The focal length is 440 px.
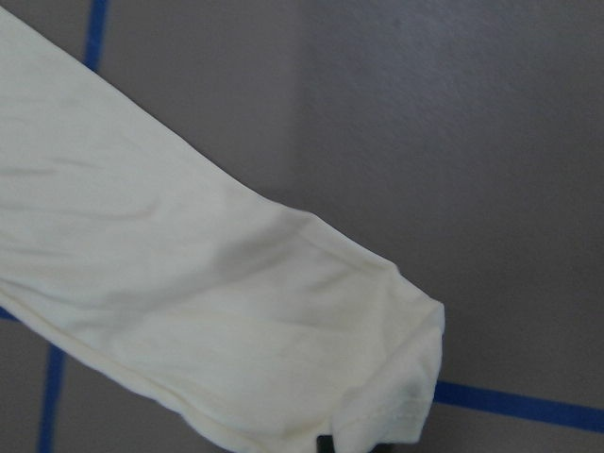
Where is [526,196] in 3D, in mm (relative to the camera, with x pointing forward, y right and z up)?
(192, 98, 12)

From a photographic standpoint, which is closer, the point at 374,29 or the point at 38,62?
the point at 374,29

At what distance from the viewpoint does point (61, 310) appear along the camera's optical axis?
0.233 metres

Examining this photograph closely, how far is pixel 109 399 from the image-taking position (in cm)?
22.9

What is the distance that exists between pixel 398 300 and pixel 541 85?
4.48 inches

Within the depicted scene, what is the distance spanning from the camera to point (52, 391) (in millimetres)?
236

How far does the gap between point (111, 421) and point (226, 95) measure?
0.179 metres

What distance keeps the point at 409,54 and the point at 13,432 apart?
28.7cm

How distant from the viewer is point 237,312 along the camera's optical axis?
21.5 cm

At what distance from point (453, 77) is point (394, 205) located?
6.3 centimetres

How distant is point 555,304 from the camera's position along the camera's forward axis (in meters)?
0.191

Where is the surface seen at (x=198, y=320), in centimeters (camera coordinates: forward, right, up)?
(21.9, -5.2, -4.8)

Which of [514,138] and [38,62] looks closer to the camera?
[514,138]

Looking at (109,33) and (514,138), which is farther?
(109,33)

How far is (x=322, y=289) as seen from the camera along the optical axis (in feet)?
0.674

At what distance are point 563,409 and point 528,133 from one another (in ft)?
0.399

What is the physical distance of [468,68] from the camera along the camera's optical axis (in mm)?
197

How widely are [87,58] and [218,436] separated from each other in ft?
0.681

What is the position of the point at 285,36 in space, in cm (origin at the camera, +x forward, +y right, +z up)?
(21.1, -0.9, 9.1)

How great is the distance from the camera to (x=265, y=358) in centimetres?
21.2

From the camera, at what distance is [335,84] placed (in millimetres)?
206
